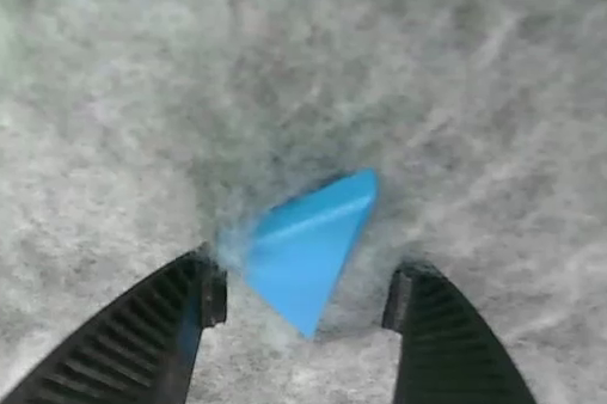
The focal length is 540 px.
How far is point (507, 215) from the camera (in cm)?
10.0
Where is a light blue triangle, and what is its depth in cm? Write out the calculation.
Location: (311, 239)
Endpoints: (262, 216), (349, 258)
Span in pixels = sqrt((349 - 262)^2 + (258 - 216)^2) = 97 px
True span ≈ 1.9 cm
Distance from the camera = focal length * true span / span in pixels = 540 * 1.9 / 97 = 10.6 cm
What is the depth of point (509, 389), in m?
0.084
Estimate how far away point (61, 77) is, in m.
0.088
